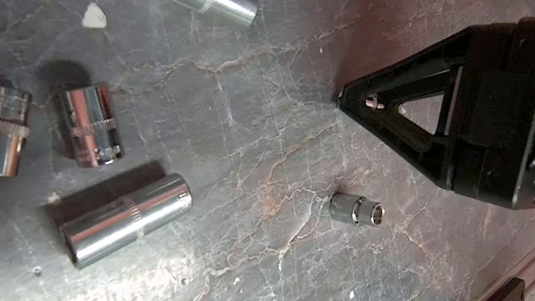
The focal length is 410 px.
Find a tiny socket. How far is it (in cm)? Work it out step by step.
Location: (357, 210)
Endpoints: (327, 203), (383, 216)
Apparent size = sqrt((383 - 327)^2 + (216 - 203)^2) = 57 px
True size ≈ 3.3 cm
Depth = focal length * true size / apparent size = 410 * 3.3 / 57 = 23.7 cm
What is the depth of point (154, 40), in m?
0.167
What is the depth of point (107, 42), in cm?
15.4
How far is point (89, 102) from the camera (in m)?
0.138
